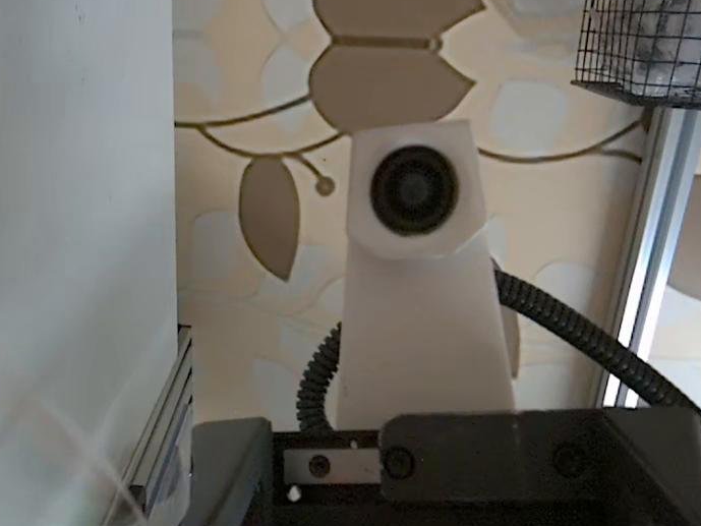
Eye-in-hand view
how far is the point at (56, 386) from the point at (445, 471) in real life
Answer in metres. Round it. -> 0.21
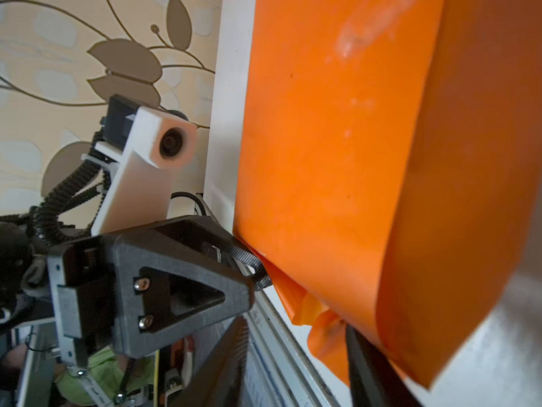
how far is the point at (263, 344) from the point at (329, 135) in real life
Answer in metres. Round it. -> 0.28
